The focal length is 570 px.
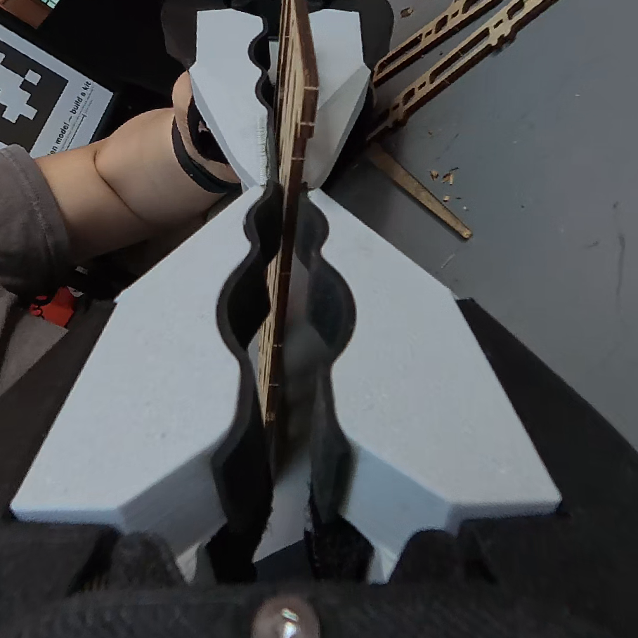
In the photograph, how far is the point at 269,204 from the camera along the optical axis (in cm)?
12.2

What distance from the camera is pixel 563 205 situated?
16.5 centimetres

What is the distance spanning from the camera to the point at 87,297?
0.54 m

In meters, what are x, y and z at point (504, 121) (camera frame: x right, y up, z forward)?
(0.066, 0.073, 0.198)

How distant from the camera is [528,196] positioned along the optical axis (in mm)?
177

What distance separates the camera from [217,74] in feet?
0.58

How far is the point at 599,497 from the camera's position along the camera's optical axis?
0.07 meters

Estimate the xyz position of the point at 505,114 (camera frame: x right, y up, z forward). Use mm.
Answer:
(67, 76, 200)

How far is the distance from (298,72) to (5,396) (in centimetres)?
8.2

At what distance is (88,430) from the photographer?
0.07 metres

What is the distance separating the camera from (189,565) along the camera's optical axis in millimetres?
80

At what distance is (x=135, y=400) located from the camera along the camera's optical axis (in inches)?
3.10

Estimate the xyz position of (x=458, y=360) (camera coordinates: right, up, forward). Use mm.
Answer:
(20, -5, 86)
